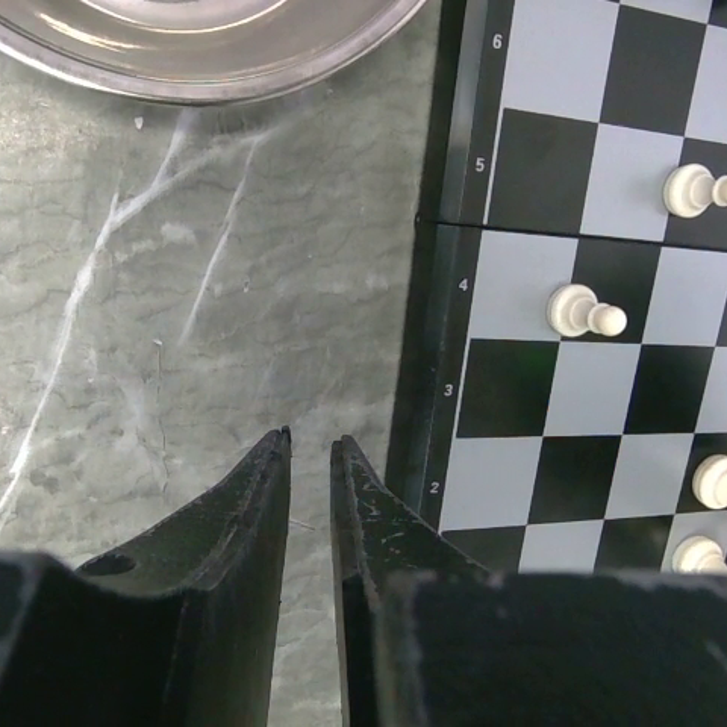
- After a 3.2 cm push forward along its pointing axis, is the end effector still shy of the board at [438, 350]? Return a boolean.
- True
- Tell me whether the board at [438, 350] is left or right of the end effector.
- Right
